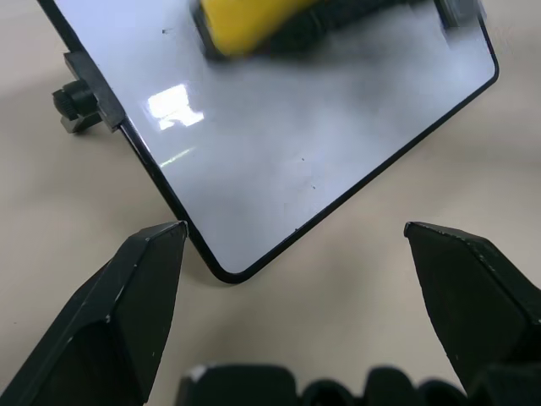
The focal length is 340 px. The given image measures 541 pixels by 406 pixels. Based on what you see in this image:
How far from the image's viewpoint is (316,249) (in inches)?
6.83

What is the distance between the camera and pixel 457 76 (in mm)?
241

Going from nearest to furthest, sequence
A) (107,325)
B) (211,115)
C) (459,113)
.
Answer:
(107,325) → (211,115) → (459,113)

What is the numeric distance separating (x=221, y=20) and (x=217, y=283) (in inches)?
4.49

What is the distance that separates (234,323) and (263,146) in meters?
0.084

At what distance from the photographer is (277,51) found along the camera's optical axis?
171 millimetres

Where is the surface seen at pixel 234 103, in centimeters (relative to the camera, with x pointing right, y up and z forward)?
(-1.7, 4.8, 15.9)

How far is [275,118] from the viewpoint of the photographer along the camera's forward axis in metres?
0.169

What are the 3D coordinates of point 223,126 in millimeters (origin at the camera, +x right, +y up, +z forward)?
(-22, 37, 156)

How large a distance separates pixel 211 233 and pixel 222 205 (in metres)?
0.014

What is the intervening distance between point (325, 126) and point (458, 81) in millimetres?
131

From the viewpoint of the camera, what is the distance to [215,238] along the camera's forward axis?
0.497 ft

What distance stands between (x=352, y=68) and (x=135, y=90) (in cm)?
12.2

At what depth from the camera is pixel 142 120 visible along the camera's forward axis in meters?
0.141

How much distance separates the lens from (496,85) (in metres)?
0.263

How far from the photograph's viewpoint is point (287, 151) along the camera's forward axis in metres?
0.172

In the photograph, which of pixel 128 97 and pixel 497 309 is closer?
pixel 497 309

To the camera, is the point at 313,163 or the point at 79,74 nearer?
the point at 79,74

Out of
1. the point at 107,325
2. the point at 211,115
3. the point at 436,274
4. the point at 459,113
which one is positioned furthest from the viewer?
the point at 459,113

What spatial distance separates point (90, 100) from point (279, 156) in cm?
8.7

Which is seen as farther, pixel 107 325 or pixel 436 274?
pixel 436 274

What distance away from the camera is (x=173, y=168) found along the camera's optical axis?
14.6 cm

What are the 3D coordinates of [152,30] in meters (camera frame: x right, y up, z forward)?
(-0.051, 0.076, 0.144)
